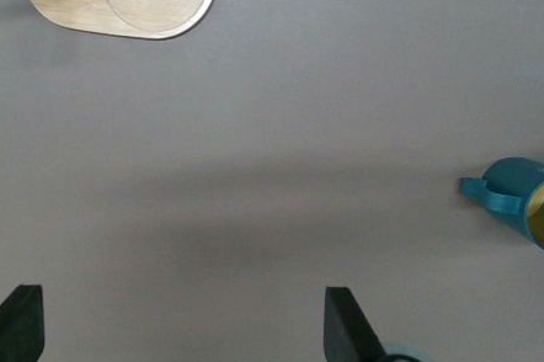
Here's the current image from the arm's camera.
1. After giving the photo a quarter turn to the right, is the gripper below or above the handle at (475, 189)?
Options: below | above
above
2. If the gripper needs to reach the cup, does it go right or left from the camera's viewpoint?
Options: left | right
right
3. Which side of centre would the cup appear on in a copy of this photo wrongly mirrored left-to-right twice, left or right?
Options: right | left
right
